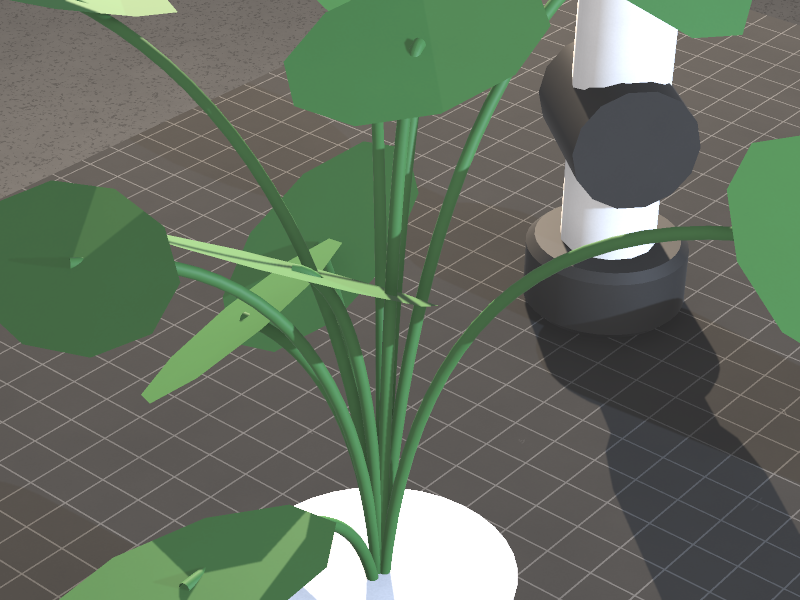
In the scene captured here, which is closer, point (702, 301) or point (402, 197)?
point (402, 197)

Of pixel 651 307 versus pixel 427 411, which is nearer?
pixel 427 411

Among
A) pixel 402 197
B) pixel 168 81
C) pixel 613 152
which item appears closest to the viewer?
pixel 402 197

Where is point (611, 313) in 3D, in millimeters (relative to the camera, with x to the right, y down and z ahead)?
(97, 6, 937)

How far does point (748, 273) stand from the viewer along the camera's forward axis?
53.5 cm

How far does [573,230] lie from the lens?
0.94 metres

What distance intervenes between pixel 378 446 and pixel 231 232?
394 millimetres

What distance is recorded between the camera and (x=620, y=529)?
825 mm

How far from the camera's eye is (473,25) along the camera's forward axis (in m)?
0.60

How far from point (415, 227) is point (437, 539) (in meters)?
0.37

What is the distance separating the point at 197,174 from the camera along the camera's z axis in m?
1.08

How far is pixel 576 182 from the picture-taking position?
929 millimetres

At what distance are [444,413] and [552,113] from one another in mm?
148

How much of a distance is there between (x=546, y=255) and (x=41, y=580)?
289 millimetres

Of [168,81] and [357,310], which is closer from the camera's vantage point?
[357,310]

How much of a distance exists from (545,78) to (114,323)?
0.42 metres

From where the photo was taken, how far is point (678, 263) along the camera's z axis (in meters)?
0.94

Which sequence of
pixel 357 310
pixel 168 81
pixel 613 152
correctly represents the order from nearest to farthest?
pixel 613 152
pixel 357 310
pixel 168 81

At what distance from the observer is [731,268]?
3.296ft

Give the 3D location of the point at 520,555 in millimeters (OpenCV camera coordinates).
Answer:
(48, 102, 810)

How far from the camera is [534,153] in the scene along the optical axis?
110.5 cm

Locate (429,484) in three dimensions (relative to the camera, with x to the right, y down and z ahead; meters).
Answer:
(0.012, 0.077, 0.849)

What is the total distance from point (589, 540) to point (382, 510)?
18.3 cm
